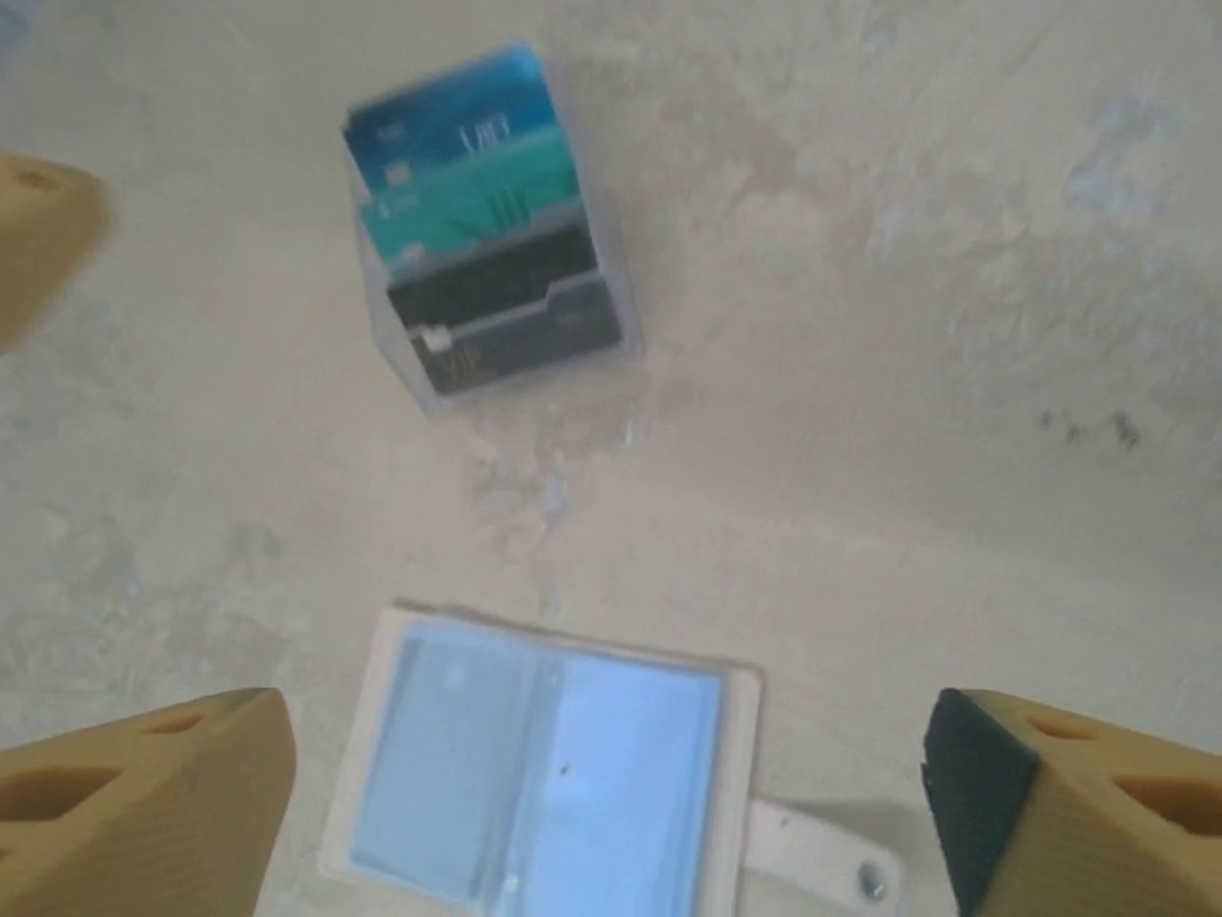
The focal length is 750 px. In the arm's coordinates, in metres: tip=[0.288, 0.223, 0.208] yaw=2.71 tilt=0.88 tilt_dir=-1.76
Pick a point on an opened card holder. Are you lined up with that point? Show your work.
Opened card holder: at (545, 774)
Spot straight below the gripper: (766, 741)
Gap right in the picture ~ -0.082 m
Gap up in the picture ~ -0.011 m
Picture right, in the arm's axes = (cos(yaw), sin(yaw)) = (cos(2.71), sin(2.71)) = (-0.908, 0.418)
Picture up, in the arm's axes = (-sin(yaw), cos(yaw)) = (-0.418, -0.908)
Move = gap right * picture right + gap up * picture up = -0.082 * (-0.908, 0.418) + (-0.011) * (-0.418, -0.908) = (0.079, -0.024) m
New position = tip + move = (0.288, 0.223) + (0.079, -0.024) = (0.367, 0.199) m
Length of the move = sqrt(0.079**2 + (-0.024)**2) = 0.083 m
Lined up (within 0.02 m)? 0.083 >= 0.02, so no
